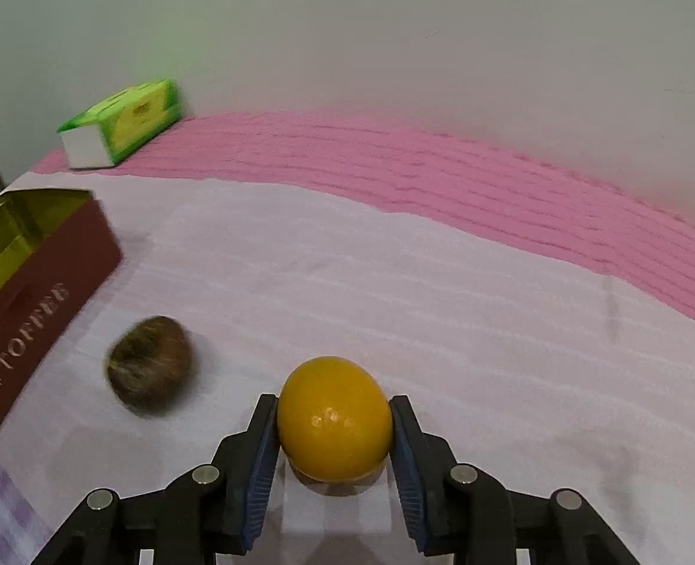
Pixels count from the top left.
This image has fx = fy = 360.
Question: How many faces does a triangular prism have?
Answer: Five faces

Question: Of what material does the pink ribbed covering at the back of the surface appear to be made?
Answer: It appears to be made of fabric.

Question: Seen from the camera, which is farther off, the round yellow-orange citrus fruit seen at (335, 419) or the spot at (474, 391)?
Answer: spot at (474, 391)

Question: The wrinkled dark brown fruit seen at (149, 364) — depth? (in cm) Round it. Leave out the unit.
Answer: 12

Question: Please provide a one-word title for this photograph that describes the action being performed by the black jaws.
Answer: Gripping

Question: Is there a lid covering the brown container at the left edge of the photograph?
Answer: No, the top of the brown container is open.

